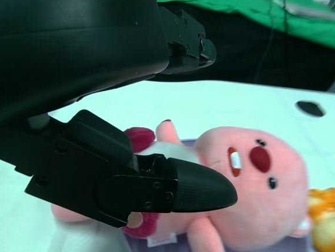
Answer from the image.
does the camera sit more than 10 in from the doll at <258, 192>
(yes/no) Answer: No
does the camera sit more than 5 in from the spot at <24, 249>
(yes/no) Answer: Yes
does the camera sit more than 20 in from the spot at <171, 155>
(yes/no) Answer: No
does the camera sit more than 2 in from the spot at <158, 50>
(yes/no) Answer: Yes
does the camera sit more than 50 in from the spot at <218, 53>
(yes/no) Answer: No
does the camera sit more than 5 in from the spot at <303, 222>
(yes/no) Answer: Yes
